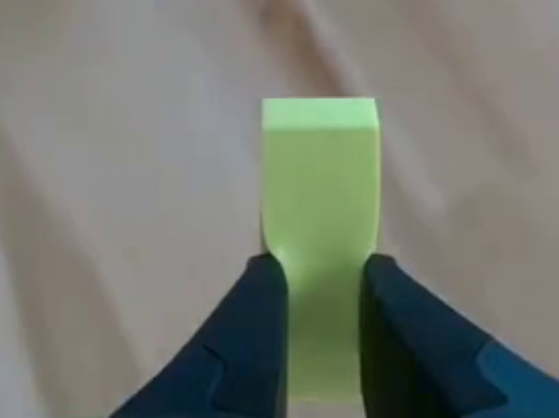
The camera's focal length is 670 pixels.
[INFO] the yellow-green eraser at pixel 318,130 span: 0.045 meters
[INFO] the yellow-green eraser at pixel 318,130 grasp width: 0.016 meters
[INFO] the yellow-green eraser at pixel 318,130 camera range: 0.097 meters
